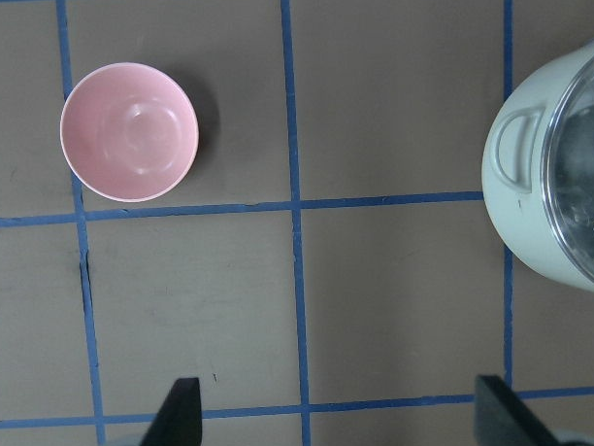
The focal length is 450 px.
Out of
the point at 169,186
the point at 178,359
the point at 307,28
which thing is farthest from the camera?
the point at 178,359

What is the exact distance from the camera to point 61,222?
1.647 ft

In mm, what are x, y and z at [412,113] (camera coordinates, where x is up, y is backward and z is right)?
(121, -493, 126)

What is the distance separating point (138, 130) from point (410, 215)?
313 mm

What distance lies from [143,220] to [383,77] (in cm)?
30.9

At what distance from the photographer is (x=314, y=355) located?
518mm

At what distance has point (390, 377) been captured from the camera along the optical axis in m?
0.52

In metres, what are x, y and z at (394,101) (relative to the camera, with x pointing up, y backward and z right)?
(0.133, -0.491, 0.107)

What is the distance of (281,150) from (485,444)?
39.6 cm

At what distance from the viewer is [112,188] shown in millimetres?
459

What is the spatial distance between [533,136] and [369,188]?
17.4 centimetres

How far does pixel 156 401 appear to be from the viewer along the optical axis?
1.713 feet

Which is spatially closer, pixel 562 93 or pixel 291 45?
pixel 562 93

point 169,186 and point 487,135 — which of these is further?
point 487,135

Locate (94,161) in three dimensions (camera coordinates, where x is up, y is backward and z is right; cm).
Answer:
(6.4, -46.9, -21.1)

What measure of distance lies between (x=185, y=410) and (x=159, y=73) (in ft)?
1.25

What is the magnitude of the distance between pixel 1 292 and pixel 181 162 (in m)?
0.26

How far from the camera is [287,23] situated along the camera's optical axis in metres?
0.48

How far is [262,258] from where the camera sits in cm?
50.7

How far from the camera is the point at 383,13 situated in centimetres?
48.3

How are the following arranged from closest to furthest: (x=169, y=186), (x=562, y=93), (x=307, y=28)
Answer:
(x=562, y=93), (x=169, y=186), (x=307, y=28)

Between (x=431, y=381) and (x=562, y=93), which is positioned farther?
(x=431, y=381)

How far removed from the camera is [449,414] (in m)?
0.53
